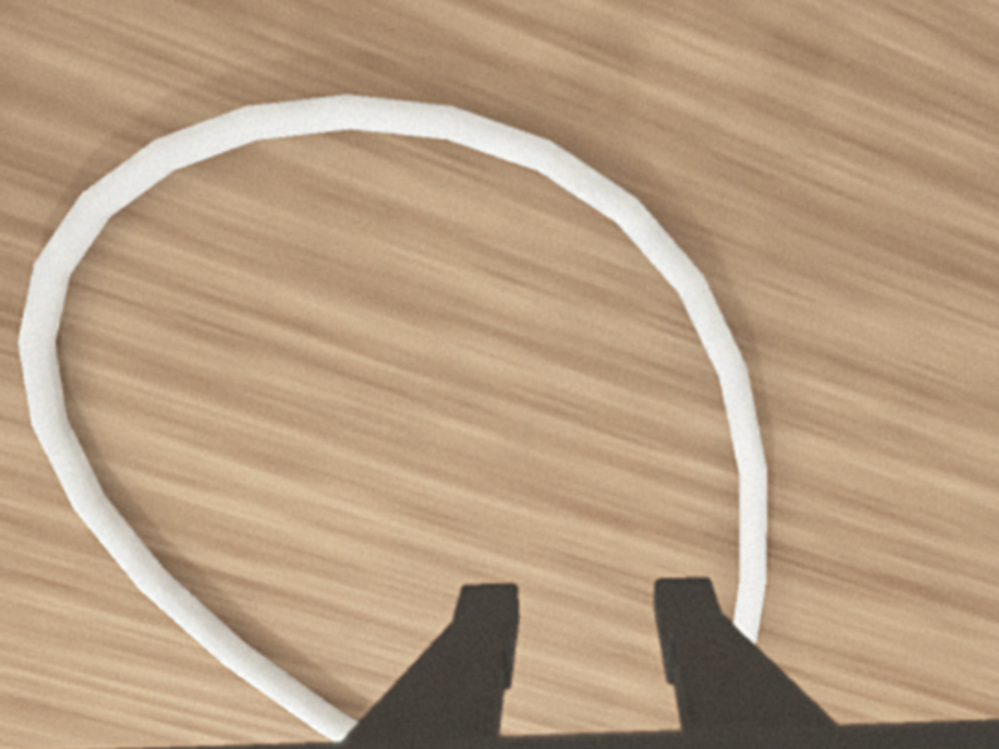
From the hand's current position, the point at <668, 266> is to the right.
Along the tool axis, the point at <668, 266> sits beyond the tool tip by 4.1 cm.
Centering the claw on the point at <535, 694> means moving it 1.2 cm left and 5.5 cm down.
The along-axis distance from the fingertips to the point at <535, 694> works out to 4.7 cm.
